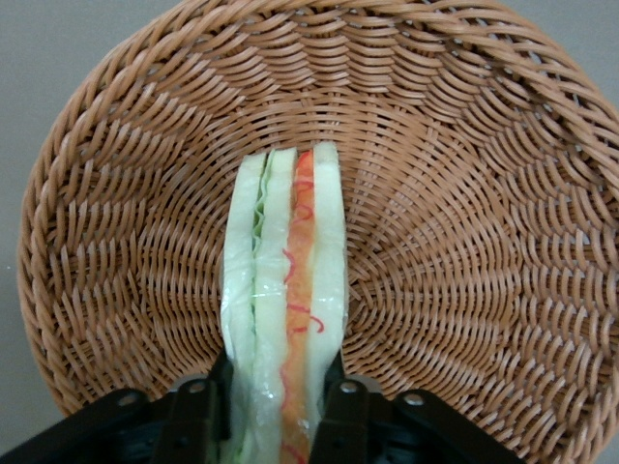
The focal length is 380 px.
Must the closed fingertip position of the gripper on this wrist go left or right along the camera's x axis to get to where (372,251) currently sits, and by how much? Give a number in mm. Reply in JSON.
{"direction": "right", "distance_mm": 46}

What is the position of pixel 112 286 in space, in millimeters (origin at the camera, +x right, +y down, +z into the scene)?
(-112, 28, 210)

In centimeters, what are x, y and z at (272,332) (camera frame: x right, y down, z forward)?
(-1.4, 3.5, 13.6)

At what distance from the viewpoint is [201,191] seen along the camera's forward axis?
0.204 meters

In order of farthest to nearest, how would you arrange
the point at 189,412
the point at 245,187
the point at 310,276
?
the point at 245,187
the point at 310,276
the point at 189,412

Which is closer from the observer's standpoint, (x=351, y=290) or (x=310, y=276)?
(x=310, y=276)

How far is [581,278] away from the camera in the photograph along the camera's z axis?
0.179m

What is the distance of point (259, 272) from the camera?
145mm

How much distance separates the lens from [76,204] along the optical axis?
17.8 centimetres

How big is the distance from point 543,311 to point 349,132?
14.0 centimetres

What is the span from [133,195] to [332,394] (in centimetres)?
15.1

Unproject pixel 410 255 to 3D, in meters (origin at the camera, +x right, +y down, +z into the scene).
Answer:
(0.054, 0.010, 0.206)

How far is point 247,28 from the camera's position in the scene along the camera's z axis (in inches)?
5.94

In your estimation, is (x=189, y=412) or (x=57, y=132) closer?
(x=189, y=412)

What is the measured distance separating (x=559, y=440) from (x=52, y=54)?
0.331m

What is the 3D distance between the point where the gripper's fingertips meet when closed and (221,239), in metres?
0.080

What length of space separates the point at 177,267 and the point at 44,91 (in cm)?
12.3

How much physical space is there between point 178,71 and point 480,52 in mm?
124

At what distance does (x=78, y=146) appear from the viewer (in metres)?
0.163

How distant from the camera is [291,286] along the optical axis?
5.58 inches

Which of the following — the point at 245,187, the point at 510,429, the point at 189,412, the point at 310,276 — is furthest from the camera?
the point at 510,429

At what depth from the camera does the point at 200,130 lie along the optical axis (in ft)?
0.640

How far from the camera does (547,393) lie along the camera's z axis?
0.192m

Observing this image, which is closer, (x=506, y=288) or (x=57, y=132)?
(x=57, y=132)

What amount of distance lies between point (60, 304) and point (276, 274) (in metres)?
0.124

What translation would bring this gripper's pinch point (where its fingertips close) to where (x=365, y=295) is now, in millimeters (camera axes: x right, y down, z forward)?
(42, -19, 50)

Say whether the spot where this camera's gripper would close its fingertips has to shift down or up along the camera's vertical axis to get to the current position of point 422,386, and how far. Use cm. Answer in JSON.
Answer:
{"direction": "down", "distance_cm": 3.7}
